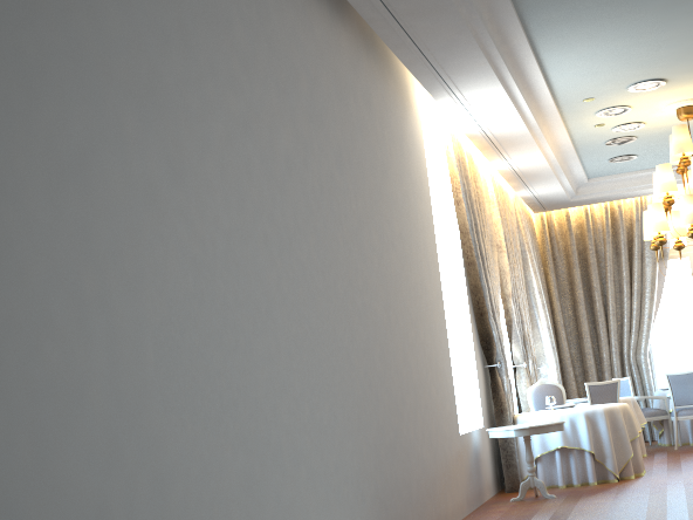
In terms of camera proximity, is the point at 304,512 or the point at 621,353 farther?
the point at 621,353

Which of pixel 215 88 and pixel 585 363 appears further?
pixel 585 363

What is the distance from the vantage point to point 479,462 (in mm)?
10930

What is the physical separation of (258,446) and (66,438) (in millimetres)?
1746

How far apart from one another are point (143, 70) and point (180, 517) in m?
1.96

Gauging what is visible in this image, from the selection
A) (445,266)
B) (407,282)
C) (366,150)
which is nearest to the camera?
(366,150)

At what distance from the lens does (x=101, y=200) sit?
412cm

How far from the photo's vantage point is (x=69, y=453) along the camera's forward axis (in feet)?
11.9

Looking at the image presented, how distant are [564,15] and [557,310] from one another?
9.17 m

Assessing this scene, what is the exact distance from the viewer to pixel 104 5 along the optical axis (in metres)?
4.41

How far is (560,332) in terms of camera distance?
17.5 metres

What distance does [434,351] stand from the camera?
9615mm

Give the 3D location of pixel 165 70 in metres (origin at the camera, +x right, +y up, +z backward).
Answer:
(-0.84, 0.88, -4.89)

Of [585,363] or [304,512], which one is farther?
[585,363]

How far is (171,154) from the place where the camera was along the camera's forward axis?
15.8 feet

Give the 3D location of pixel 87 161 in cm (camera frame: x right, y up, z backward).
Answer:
(-101, 38, -407)

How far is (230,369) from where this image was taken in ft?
16.6

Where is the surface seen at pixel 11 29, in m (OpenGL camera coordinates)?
(-1.18, 0.81, -3.71)

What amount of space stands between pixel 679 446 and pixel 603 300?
3230mm

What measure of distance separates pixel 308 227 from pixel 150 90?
6.75ft

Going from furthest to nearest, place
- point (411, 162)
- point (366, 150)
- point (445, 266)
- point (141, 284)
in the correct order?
1. point (445, 266)
2. point (411, 162)
3. point (366, 150)
4. point (141, 284)

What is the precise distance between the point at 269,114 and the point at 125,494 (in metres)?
2.87

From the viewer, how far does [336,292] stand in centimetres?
694
